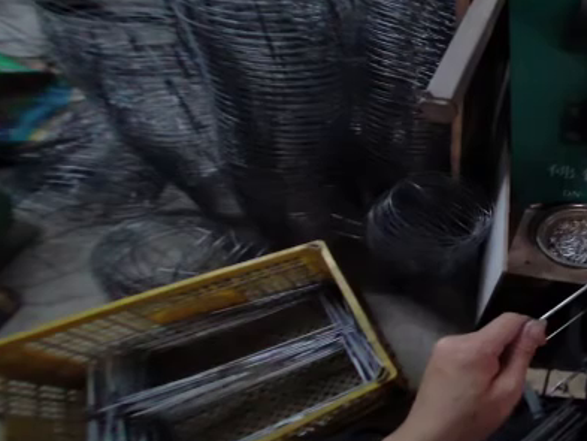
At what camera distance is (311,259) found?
110.8cm

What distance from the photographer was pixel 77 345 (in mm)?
1222

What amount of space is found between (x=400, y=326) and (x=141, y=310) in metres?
0.428

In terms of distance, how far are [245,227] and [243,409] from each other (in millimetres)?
474

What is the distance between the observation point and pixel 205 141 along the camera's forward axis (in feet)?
3.851

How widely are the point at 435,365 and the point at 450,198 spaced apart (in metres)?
0.684

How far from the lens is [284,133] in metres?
1.095

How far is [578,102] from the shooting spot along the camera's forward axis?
0.614 meters

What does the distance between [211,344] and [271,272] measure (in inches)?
10.79

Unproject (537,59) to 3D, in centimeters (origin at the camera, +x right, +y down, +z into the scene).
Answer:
(26.8, -28.4, 57.5)

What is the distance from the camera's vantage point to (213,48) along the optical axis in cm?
88.2

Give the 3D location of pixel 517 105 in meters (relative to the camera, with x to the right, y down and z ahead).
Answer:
(0.289, -0.234, 0.701)

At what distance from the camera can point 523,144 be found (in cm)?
78.8

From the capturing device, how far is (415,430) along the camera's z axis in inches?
12.96

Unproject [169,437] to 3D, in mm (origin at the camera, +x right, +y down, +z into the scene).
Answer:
(-170, 490, 1163)

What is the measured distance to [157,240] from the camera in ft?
4.365
